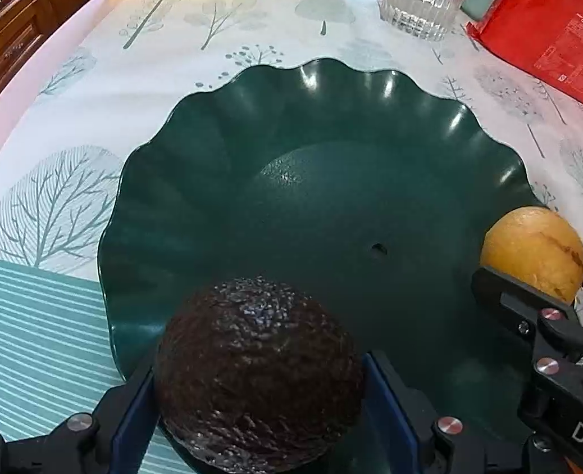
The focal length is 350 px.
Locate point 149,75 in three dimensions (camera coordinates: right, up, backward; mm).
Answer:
(-100, 120, -217)

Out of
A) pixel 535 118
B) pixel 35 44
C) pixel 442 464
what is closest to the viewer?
pixel 442 464

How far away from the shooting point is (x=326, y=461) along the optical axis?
11.0 centimetres

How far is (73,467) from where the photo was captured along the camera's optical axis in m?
0.048

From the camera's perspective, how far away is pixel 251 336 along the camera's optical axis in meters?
0.080

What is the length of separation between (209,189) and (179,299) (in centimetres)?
5.7

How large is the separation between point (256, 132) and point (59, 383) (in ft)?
0.531

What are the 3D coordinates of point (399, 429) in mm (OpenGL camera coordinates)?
(29, -48, -75)

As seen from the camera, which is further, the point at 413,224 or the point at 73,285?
the point at 413,224

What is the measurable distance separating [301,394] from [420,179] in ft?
0.492

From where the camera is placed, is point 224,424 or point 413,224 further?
point 413,224

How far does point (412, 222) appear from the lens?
6.86 inches

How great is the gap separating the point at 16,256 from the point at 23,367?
0.062 meters

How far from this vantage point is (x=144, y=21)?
0.258 metres

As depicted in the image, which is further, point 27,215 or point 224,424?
point 27,215

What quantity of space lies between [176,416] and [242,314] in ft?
0.107

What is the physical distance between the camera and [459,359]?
14.4cm

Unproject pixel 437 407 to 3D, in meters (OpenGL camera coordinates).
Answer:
(0.067, -0.074, -0.132)

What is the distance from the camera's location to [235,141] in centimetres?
17.6

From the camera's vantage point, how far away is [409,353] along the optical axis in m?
0.143

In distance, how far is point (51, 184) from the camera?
16.7 cm

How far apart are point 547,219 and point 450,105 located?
10.9cm

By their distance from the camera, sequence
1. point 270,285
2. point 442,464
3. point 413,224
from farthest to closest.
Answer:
1. point 413,224
2. point 270,285
3. point 442,464
